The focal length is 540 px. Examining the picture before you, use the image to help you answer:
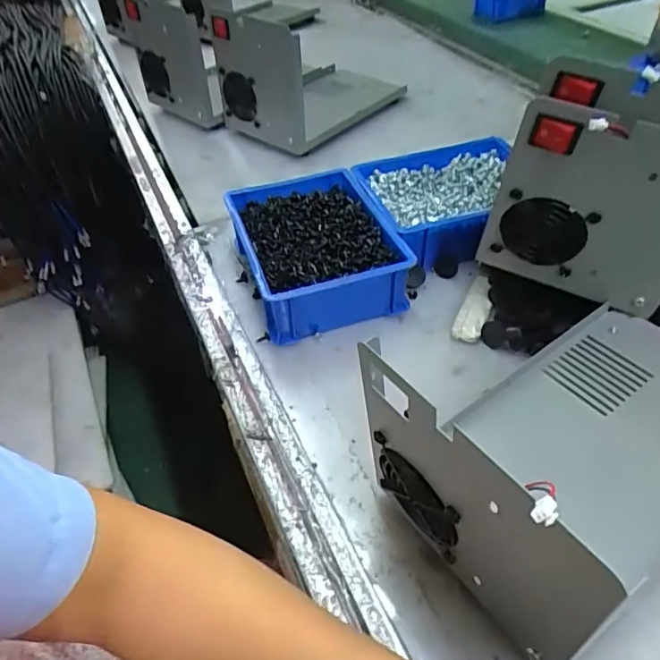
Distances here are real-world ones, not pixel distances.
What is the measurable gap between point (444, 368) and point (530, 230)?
0.463 feet

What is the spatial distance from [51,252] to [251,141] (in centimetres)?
52.5

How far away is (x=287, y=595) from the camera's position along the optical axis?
0.28 m

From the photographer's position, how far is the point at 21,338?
1.14m

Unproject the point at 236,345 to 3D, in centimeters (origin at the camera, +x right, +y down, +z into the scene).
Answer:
(-8.9, 1.5, 51.1)

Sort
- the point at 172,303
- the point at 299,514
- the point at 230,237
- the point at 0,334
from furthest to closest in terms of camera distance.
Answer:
the point at 172,303
the point at 0,334
the point at 230,237
the point at 299,514

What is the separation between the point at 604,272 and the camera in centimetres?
44.9

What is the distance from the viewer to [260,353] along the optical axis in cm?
50.5

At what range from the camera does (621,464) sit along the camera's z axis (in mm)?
387

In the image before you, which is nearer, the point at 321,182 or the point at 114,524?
the point at 114,524

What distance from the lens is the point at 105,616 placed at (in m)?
0.29

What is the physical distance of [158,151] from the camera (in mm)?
778

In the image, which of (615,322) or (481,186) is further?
(481,186)

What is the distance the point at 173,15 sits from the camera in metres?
0.65

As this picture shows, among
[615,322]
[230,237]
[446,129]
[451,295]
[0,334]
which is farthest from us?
[0,334]

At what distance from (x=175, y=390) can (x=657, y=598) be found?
49.08 inches

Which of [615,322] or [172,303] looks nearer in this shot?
[615,322]

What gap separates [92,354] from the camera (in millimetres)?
1189

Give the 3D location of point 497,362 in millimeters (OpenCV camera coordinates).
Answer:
(153, 30, 491)

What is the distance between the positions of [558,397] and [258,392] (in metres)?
0.24

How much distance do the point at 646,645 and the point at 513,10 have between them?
1.25 m

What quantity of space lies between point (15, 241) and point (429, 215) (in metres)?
0.88

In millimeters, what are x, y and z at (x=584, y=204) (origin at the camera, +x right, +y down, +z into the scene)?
(194, -96, 410)
